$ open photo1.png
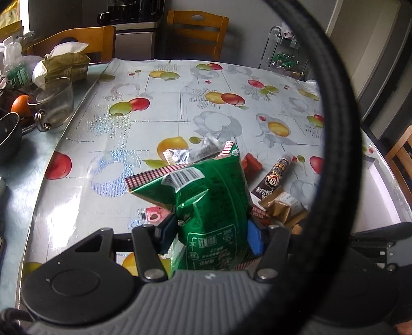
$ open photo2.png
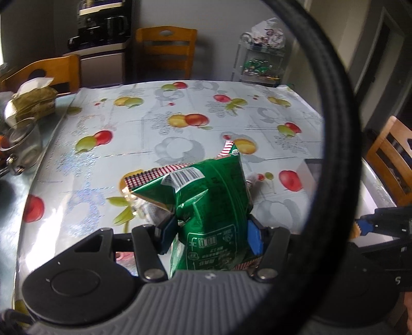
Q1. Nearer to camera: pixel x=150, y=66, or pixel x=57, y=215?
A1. Pixel x=57, y=215.

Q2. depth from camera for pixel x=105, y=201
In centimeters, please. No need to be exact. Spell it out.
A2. Twenty-seven centimetres.

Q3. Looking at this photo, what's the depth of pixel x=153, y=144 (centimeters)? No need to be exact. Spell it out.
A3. Thirty-eight centimetres.

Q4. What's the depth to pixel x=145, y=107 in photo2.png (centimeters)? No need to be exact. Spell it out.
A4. Forty-seven centimetres.

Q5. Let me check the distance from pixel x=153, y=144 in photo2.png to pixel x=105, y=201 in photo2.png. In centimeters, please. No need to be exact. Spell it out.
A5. Sixteen centimetres.

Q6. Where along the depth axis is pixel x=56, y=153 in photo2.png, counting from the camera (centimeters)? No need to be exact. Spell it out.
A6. Thirty-two centimetres.

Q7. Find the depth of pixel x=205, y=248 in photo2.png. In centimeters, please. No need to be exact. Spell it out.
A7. Twelve centimetres.

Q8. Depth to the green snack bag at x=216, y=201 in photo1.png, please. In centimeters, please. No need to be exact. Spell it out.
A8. Thirteen centimetres.

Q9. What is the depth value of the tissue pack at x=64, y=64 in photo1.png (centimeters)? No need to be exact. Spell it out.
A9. Thirty-three centimetres.

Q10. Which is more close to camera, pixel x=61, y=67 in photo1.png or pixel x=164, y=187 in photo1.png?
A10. Pixel x=164, y=187 in photo1.png.

